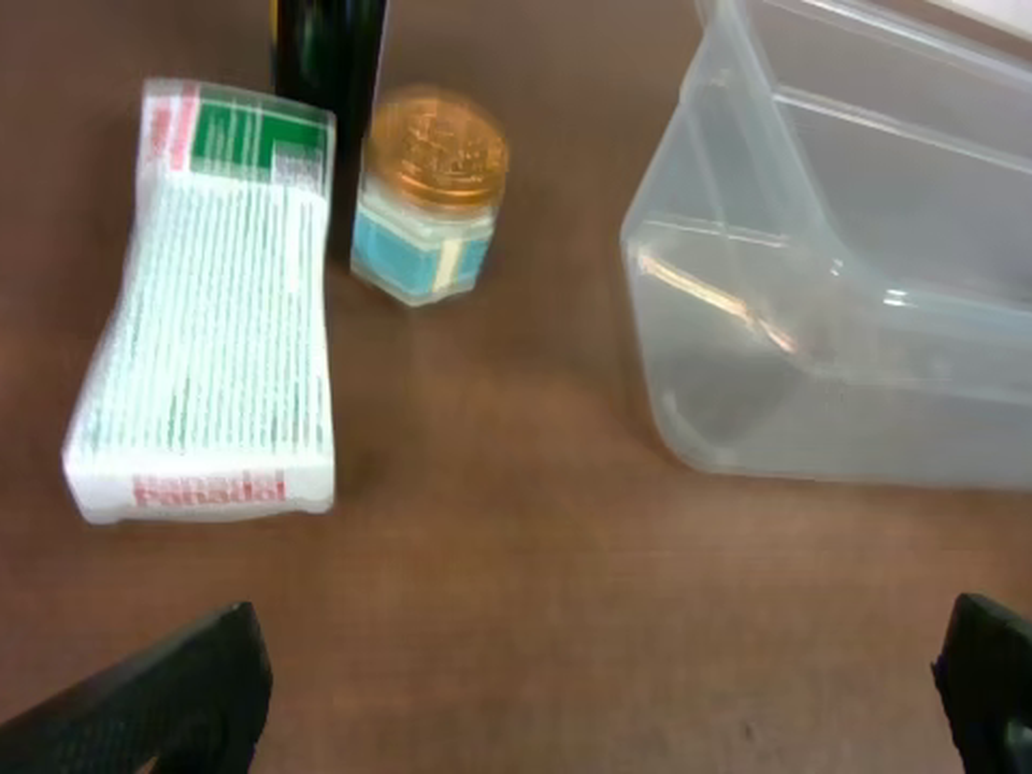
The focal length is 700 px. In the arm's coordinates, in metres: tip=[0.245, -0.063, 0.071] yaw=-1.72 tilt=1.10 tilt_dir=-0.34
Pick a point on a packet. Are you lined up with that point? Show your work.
Packet: at (211, 302)
Spot straight below the gripper: (470, 733)
Offset right in the image: about -0.077 m
Offset up in the image: about 0.080 m
Image right, in the arm's axes = (cos(yaw), sin(yaw)) = (cos(-1.72), sin(-1.72)) = (-0.149, -0.989)
Image up, in the arm's axes = (-sin(yaw), cos(yaw)) = (0.989, -0.149)
Move = offset right * image right + offset up * image up = -0.077 * (-0.149, -0.989) + 0.080 * (0.989, -0.149) = (0.091, 0.064) m
New position = tip + move = (0.245, -0.063) + (0.091, 0.064) = (0.336, 0.001) m
Length of the move = sqrt(0.091^2 + 0.064^2) = 0.111 m
Lined up (within 0.02 m)? 0.111 >= 0.02, so no
